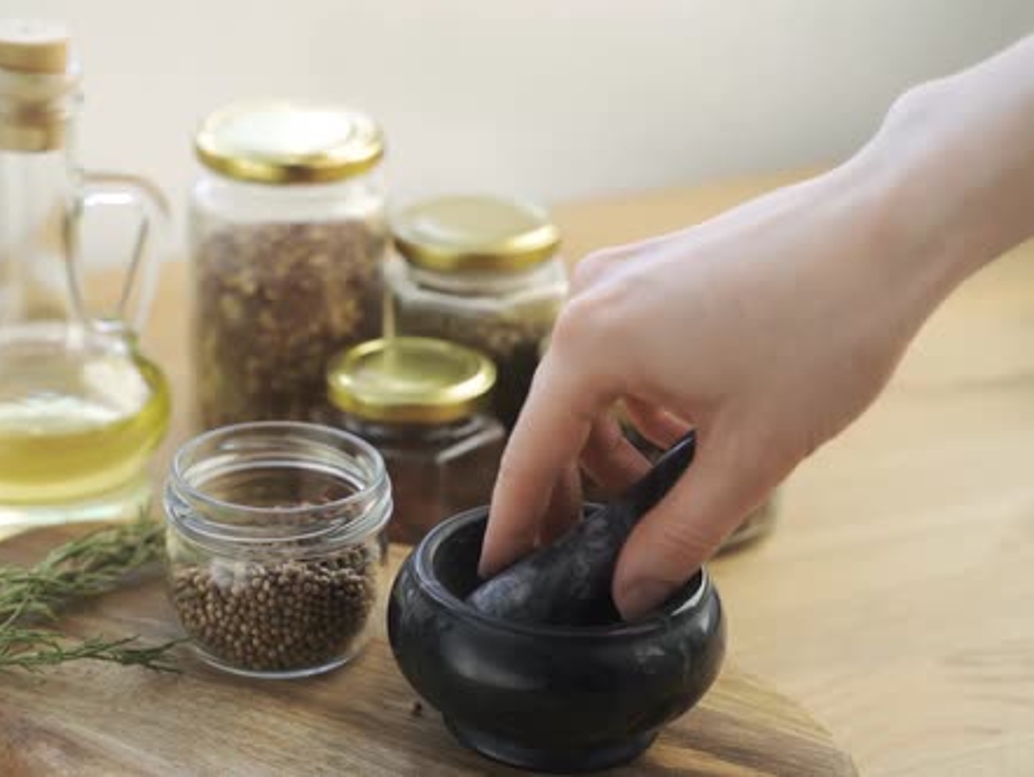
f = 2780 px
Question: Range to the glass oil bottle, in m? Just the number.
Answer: 1.092

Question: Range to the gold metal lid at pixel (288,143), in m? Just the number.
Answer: 1.099

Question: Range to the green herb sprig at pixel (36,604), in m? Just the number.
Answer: 0.990

